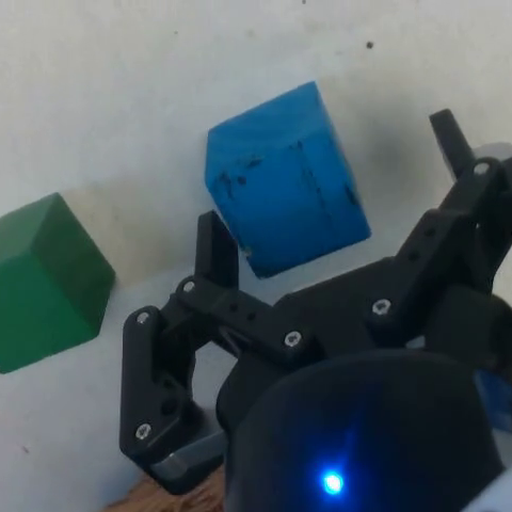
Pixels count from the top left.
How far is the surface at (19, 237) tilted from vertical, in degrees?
1
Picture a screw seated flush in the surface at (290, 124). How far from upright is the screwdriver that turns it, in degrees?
88
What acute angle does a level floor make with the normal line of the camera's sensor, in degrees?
58
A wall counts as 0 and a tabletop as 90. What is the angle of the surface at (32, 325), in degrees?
89
